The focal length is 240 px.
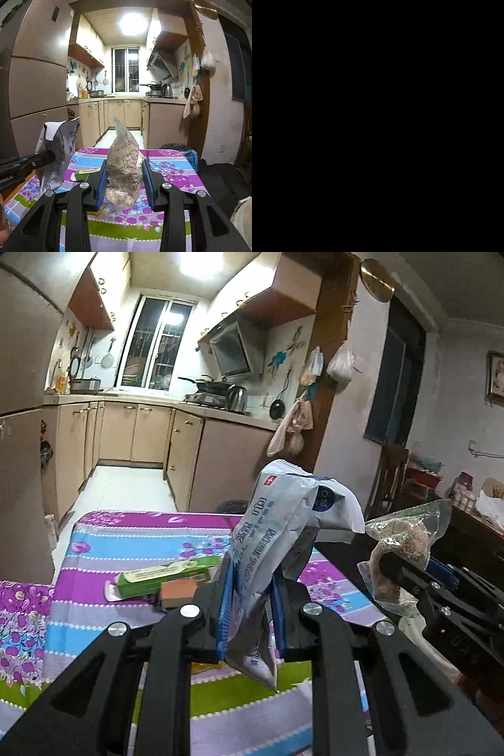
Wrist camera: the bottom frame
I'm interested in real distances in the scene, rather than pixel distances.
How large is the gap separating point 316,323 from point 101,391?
2420 millimetres

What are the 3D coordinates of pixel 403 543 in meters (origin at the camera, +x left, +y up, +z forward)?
(-0.111, -0.029, 0.147)

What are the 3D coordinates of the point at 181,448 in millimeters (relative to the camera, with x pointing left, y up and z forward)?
(543, 426, 1729)

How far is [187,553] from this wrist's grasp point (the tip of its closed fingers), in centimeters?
36.3

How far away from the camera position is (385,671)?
4.7 centimetres

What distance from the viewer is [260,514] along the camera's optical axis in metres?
0.118

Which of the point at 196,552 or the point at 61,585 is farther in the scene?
the point at 196,552

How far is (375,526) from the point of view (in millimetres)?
166

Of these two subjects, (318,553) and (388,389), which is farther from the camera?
(388,389)

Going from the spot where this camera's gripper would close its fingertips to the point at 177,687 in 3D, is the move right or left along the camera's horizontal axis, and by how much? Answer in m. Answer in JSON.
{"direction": "left", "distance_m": 0.019}

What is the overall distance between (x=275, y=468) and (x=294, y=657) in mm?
102

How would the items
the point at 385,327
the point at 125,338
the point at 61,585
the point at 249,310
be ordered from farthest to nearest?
the point at 125,338, the point at 249,310, the point at 385,327, the point at 61,585

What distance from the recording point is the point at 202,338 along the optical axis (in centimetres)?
229.3

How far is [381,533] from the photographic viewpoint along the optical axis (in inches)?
6.33

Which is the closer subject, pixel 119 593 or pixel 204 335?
pixel 119 593

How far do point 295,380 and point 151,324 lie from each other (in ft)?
7.784

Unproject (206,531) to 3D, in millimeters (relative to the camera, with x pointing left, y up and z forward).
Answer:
(110, -65, 568)

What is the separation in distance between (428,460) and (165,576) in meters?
2.118

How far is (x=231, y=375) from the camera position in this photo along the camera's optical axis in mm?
2092

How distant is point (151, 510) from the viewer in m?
1.714

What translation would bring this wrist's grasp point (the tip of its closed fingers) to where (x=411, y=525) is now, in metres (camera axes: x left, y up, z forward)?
(-0.119, 0.022, 0.017)

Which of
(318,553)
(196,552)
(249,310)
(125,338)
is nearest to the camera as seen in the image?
(196,552)

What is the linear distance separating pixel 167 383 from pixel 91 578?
310.9cm

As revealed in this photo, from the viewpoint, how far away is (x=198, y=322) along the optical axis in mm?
2415

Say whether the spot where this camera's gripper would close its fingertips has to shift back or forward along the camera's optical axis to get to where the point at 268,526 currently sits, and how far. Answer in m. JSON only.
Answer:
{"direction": "back", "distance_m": 0.020}

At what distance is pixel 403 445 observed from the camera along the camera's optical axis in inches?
72.56

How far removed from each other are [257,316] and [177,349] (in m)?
1.605
